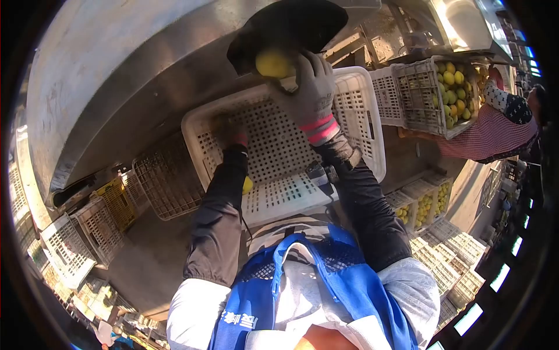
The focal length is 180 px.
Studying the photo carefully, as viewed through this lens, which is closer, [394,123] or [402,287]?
[402,287]

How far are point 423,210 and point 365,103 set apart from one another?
165.4cm

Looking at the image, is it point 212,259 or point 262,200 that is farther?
point 262,200

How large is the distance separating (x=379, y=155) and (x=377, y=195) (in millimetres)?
244

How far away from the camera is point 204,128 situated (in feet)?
1.784

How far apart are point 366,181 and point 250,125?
0.499 m

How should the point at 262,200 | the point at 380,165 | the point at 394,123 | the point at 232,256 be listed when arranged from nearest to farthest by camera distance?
the point at 232,256, the point at 380,165, the point at 262,200, the point at 394,123

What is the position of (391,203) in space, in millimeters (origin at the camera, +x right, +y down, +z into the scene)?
(1052, 345, 1474)

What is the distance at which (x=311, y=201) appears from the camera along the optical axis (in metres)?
0.534

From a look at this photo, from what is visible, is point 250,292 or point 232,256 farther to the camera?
point 232,256

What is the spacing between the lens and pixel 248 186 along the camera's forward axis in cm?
70.9

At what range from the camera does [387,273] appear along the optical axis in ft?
0.707

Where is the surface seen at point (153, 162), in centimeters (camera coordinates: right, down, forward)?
(-62.9, -2.5, 71.0)

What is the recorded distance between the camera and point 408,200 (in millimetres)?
1328

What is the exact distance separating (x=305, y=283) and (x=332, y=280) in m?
0.047

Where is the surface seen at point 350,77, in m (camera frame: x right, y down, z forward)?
(0.215, -0.287, 0.487)

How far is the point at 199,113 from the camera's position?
414 millimetres

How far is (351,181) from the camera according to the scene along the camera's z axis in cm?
32.4

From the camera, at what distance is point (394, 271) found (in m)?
0.209

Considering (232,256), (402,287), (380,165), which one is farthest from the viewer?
(380,165)

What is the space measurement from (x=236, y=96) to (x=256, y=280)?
1.305 ft

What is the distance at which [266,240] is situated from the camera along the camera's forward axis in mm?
588

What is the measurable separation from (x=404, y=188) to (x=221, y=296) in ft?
6.460
